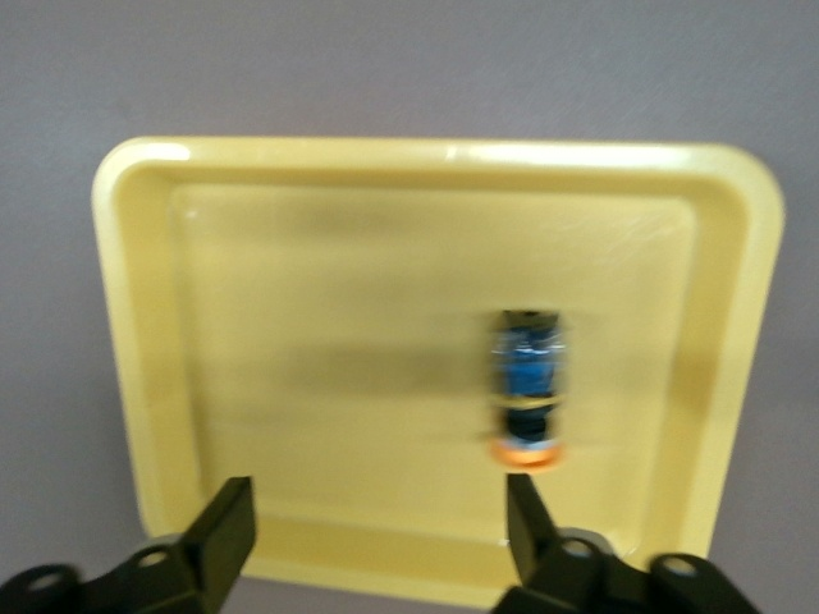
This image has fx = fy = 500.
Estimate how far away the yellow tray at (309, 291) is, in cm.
26.2
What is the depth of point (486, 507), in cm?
30.5
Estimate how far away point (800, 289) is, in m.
0.243
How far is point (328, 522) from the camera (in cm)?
32.5
